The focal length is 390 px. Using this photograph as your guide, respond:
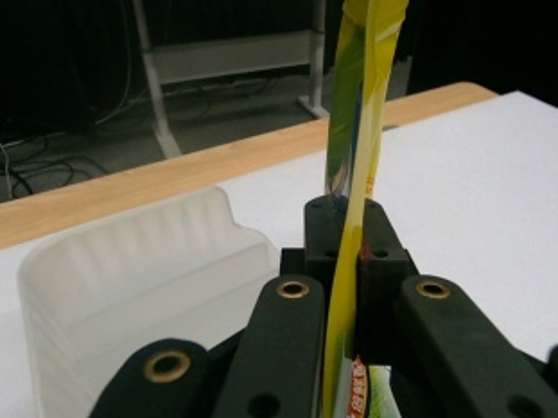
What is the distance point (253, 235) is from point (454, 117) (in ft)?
1.277

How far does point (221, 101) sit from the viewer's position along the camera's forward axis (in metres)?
1.924

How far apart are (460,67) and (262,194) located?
1.183 meters

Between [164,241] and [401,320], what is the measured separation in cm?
21.3

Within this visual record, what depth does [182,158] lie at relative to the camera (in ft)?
1.566

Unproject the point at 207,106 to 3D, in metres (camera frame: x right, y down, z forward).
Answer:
(-0.341, -0.490, 1.876)

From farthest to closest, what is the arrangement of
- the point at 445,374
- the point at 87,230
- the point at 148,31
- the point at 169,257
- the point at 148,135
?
the point at 148,135 → the point at 148,31 → the point at 169,257 → the point at 87,230 → the point at 445,374

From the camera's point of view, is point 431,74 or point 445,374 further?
point 431,74

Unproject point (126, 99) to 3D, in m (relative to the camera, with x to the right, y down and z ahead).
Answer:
(-0.640, -0.462, 1.664)

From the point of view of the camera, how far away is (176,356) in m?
0.061

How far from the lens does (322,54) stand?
1686mm

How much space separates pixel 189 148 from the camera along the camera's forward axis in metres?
1.598

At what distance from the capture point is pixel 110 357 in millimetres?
208

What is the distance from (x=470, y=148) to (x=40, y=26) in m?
1.383

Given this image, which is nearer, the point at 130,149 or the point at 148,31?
the point at 148,31

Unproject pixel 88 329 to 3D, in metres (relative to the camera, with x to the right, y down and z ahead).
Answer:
(-0.103, 0.066, 0.217)

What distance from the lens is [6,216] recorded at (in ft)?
1.328

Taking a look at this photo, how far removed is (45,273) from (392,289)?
0.695 feet

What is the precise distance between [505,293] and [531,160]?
229 millimetres

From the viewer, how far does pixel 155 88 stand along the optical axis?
1470mm

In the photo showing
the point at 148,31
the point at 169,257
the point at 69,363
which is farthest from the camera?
the point at 148,31

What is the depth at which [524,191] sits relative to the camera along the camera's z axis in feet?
1.324

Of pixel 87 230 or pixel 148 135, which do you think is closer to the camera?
pixel 87 230
